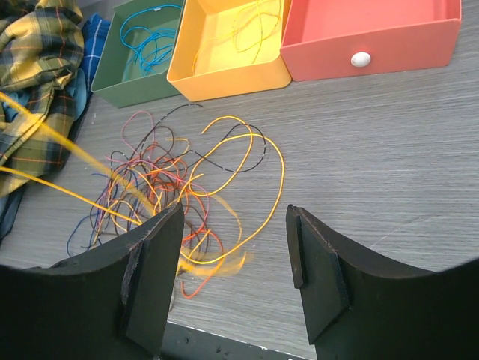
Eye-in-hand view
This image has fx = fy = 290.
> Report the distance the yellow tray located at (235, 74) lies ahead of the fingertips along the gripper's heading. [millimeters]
284 millimeters.
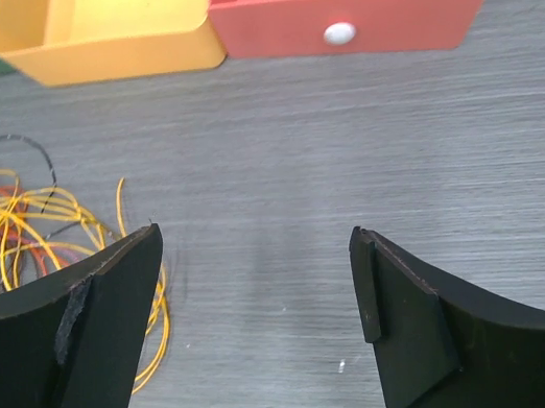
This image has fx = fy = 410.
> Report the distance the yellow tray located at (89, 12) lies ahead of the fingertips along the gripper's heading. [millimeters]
294 millimeters.
